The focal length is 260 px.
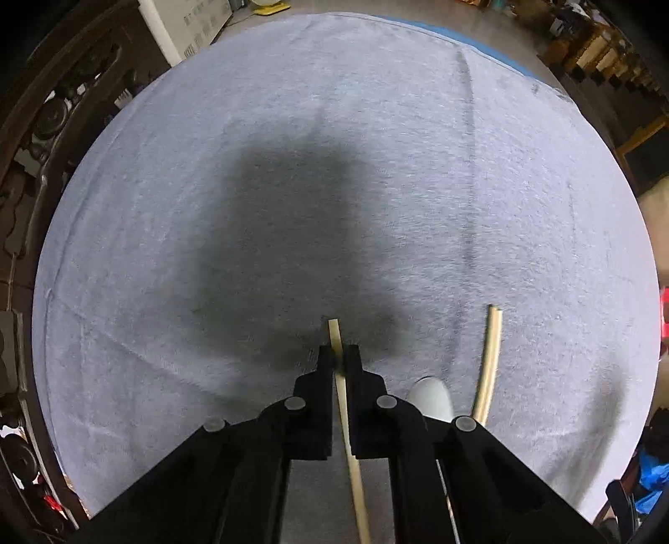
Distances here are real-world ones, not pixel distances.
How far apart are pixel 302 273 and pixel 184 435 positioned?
0.13 meters

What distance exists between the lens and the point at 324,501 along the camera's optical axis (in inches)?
4.65

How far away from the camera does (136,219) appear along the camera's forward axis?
0.465 ft

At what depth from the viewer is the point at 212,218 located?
0.14 meters

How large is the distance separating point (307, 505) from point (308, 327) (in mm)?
117

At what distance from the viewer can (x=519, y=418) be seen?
12.5 centimetres

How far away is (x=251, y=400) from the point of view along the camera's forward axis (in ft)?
0.42

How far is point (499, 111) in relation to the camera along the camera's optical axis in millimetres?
157

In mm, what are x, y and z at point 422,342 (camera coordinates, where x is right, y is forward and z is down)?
(49, 132, 30)

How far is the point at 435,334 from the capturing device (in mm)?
132

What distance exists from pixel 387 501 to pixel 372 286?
0.454 ft

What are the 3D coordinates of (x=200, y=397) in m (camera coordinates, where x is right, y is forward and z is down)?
(-0.078, 0.127, 0.065)

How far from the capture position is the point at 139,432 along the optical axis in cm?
12.2

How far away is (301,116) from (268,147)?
0.04m

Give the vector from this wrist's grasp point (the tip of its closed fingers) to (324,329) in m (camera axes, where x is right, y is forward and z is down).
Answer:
(-0.004, 0.002, -0.012)

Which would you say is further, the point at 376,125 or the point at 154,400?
the point at 376,125

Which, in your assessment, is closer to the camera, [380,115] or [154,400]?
[154,400]

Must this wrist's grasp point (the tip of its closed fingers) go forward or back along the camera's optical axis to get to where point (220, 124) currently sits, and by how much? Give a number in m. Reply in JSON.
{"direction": "forward", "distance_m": 0.021}

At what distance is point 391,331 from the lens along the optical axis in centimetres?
13.3

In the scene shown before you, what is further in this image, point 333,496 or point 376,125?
point 376,125

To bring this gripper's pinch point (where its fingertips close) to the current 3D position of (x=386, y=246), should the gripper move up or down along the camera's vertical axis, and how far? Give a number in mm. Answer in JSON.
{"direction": "up", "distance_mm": 57}

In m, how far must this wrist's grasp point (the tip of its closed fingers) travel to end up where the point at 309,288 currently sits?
0.04

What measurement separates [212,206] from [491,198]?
184mm

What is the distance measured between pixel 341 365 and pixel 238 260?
80mm

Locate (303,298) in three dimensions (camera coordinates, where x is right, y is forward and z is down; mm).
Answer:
(-15, 135, 6)
